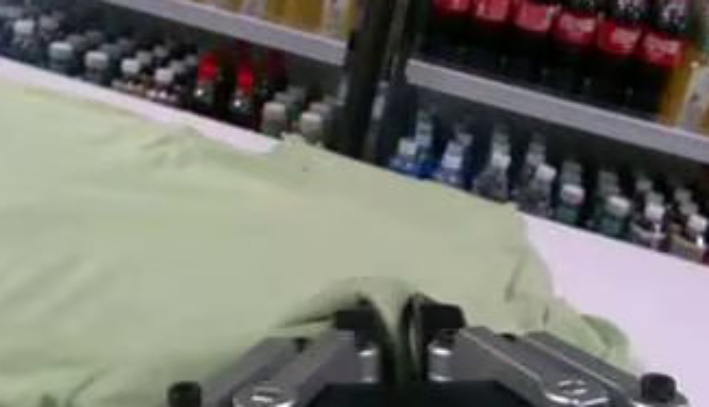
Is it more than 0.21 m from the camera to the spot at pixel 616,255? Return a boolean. True
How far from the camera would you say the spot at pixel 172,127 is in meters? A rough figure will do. 0.52 m.
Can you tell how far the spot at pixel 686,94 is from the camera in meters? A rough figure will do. 1.15 m.
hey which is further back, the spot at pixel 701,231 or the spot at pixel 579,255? The spot at pixel 701,231.
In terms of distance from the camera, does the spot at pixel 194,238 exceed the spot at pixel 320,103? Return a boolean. False
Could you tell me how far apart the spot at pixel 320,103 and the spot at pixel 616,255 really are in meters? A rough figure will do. 0.94 m.
